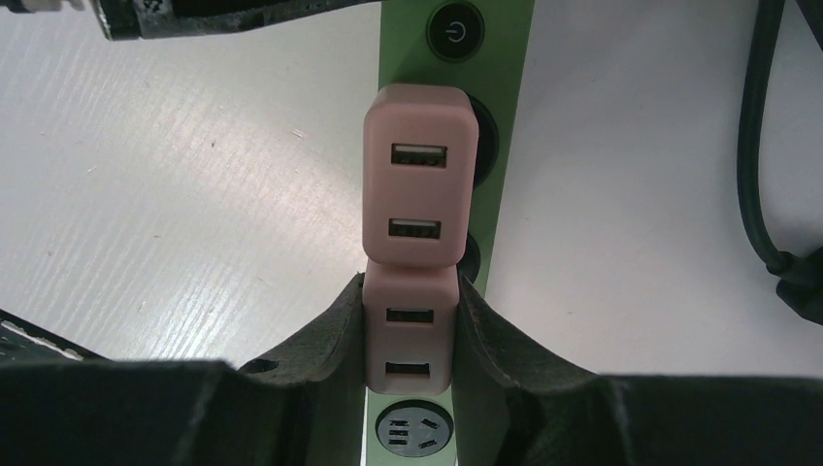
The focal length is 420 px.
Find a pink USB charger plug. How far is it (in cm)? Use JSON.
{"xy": [421, 131], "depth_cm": 9.9}
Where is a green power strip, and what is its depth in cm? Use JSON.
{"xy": [452, 43], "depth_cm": 11.5}
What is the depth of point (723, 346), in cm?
20.9
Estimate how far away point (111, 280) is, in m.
0.173
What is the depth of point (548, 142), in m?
0.159
